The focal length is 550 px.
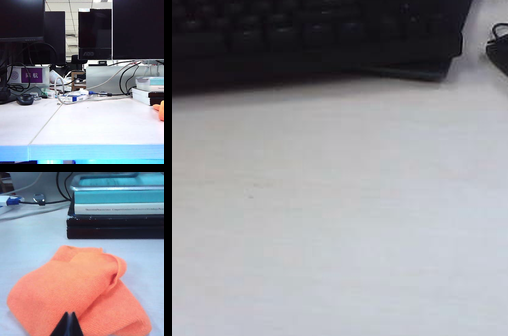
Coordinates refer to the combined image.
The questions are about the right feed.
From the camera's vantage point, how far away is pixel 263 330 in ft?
0.83

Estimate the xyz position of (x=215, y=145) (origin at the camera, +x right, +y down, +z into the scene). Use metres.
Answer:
(-0.076, -0.014, 0.362)

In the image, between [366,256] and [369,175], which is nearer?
[366,256]

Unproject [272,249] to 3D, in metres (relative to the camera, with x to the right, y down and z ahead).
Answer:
(-0.034, 0.042, 0.290)

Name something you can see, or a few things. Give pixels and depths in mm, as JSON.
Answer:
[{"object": "black keyboard", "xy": [238, 14], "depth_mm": 416}]

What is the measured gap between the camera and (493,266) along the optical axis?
0.27 m

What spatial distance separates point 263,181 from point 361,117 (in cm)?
8.6

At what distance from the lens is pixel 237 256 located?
28.8 cm

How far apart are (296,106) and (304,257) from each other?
0.14 metres

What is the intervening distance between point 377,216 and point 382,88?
5.41 inches

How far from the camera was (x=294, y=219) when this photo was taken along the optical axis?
30.6 centimetres

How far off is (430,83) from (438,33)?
3.8cm

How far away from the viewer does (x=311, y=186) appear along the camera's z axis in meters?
0.33

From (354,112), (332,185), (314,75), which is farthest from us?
(314,75)

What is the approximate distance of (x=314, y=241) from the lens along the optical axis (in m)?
0.29

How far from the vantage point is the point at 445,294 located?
0.26 meters

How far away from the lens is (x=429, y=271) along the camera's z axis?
271 mm

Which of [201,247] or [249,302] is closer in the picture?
[249,302]
